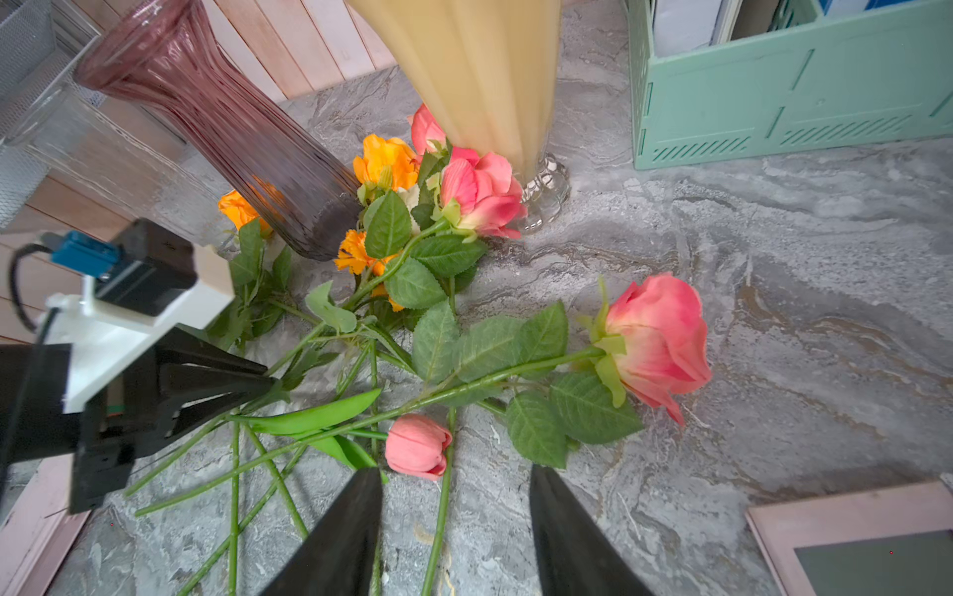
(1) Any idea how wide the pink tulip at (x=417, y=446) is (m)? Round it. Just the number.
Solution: 0.04
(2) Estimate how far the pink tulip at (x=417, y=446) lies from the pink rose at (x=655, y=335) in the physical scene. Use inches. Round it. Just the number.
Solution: 6
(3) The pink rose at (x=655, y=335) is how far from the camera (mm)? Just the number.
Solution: 174
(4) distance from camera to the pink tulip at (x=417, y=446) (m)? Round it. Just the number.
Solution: 0.23
